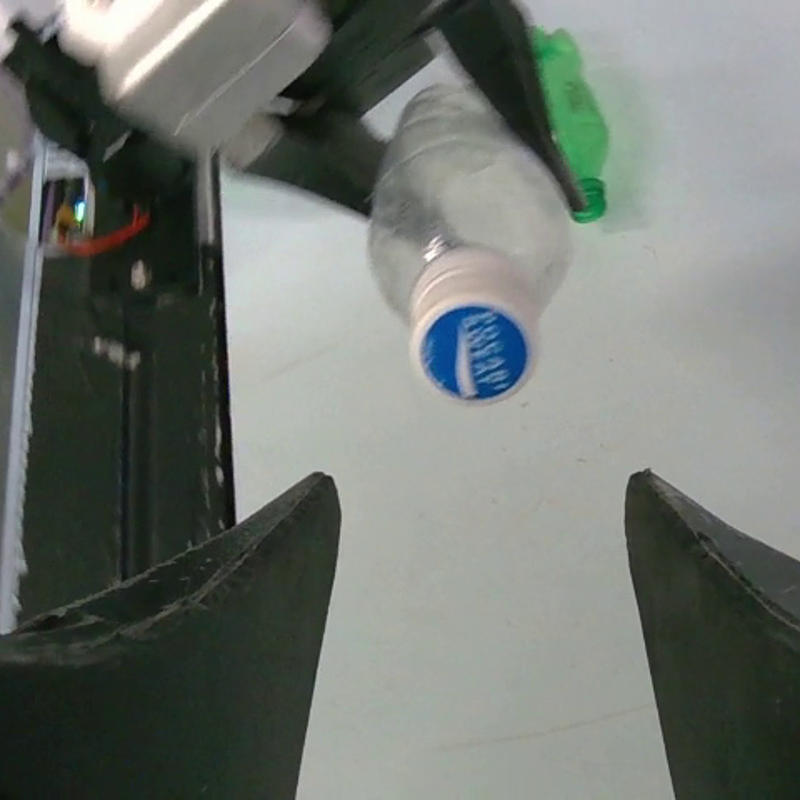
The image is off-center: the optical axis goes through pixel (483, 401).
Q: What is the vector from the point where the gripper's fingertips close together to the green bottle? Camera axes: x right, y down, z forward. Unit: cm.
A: 6.7, -21.4, 35.2
